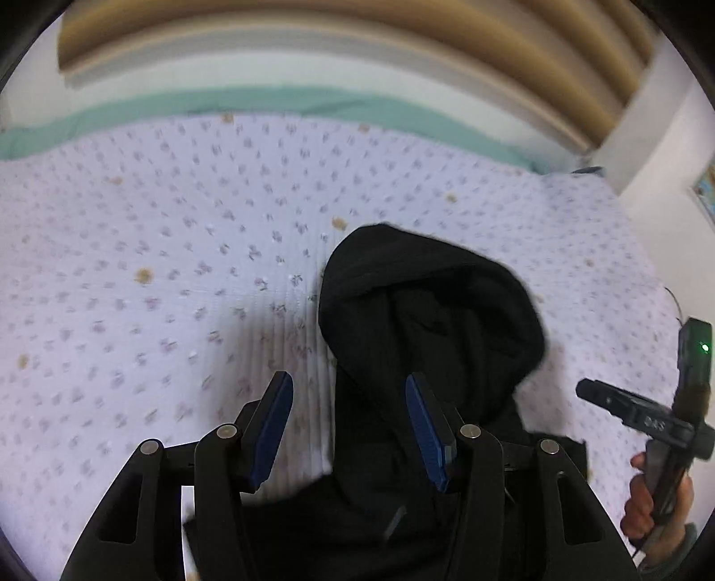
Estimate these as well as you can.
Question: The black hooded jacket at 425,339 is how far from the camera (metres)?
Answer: 0.280 meters

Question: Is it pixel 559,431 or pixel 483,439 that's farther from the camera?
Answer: pixel 559,431

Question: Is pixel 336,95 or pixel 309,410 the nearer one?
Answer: pixel 309,410

